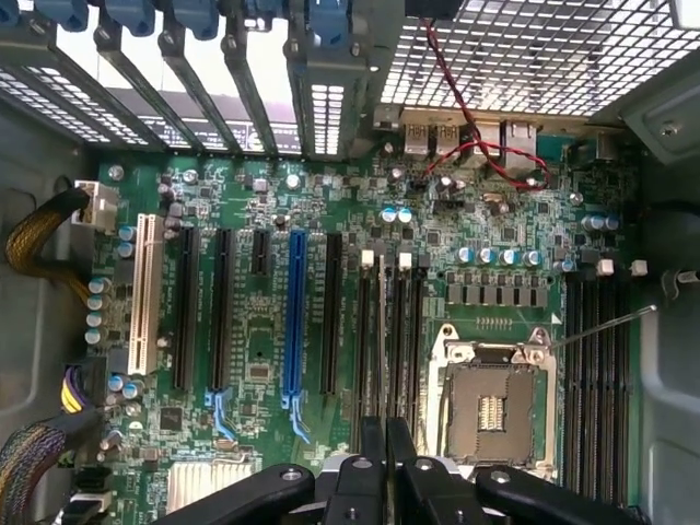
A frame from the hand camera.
A string stretched from point (470, 375) to point (598, 232) would measure 0.12 m.
Depth-wise, of point (644, 491) and point (234, 128), the nearer is point (234, 128).
The nearer to the camera, of point (559, 96) and point (226, 293), is point (559, 96).
The 3D distance between point (445, 31) and point (644, 491) comes to 0.27 m.
The additional distance from the camera to point (470, 375), beyond point (445, 31), is 0.10 m.
